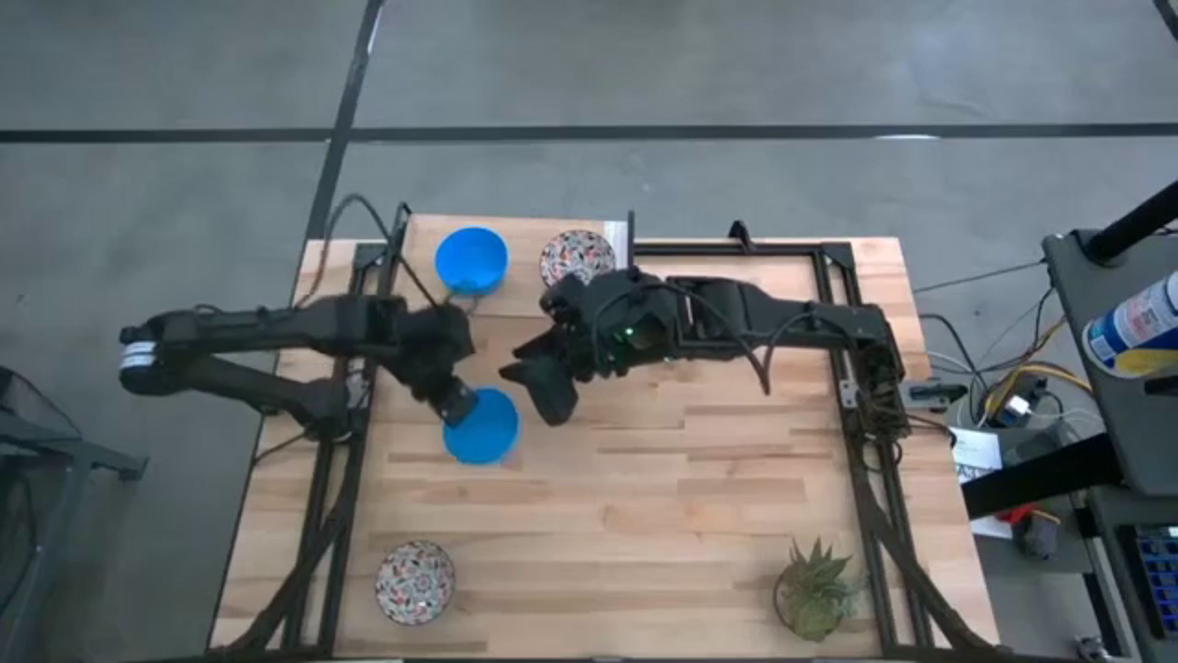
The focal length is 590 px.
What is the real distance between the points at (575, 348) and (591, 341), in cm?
2.1
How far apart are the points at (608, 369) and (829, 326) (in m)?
0.231
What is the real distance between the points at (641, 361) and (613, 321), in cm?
9.8
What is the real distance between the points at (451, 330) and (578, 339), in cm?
20.9
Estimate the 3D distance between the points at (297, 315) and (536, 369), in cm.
32.5
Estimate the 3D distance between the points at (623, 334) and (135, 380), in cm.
59.2
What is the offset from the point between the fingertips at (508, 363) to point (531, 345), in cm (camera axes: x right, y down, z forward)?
2.5, -2.1, 0.4
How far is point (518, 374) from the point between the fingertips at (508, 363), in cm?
4.0
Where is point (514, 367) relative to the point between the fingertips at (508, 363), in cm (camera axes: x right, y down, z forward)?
1.1, 0.2, -3.9
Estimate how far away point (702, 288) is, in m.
0.595
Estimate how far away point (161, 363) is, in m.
0.672
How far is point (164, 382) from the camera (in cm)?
68.9
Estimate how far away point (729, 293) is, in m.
0.565
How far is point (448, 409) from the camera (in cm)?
78.5
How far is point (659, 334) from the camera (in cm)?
55.3
